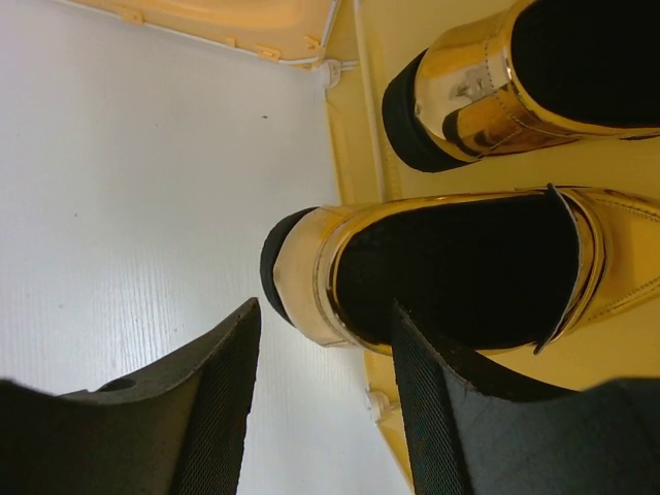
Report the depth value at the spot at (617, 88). Roughly 18.4cm.
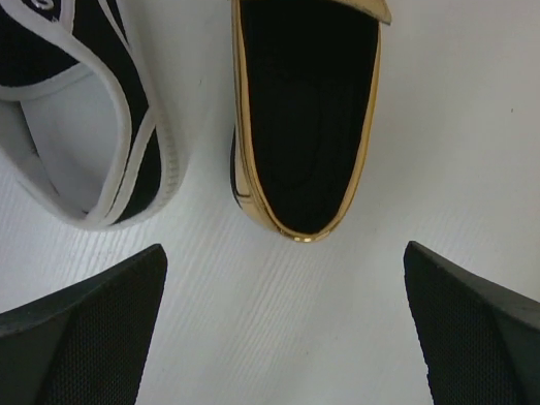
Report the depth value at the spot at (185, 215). Roughly 29.0cm.
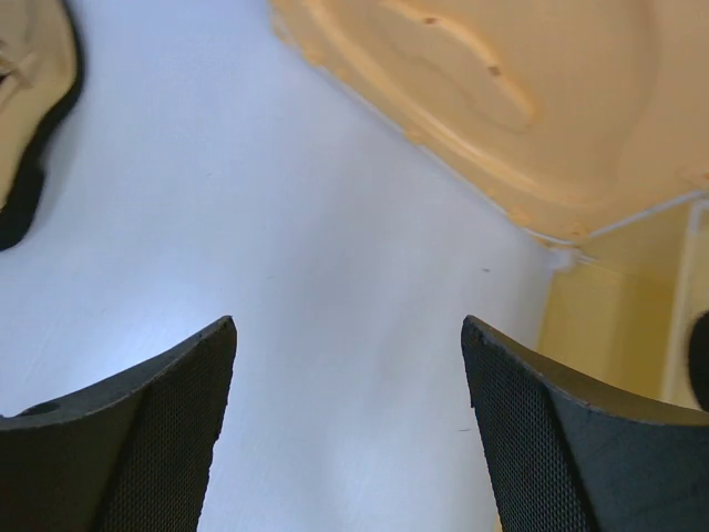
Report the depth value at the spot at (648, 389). Roughly 39.6cm.
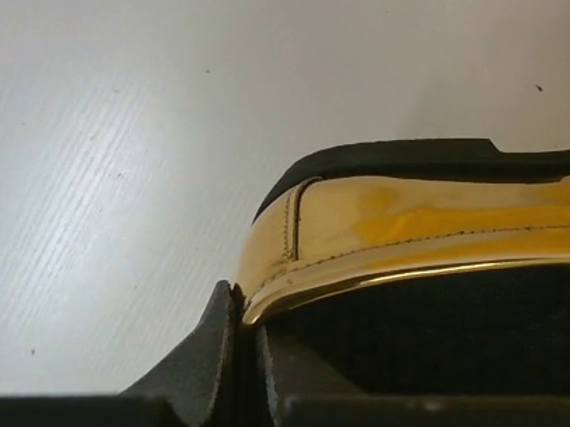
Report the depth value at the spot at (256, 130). Roughly 34.2cm.
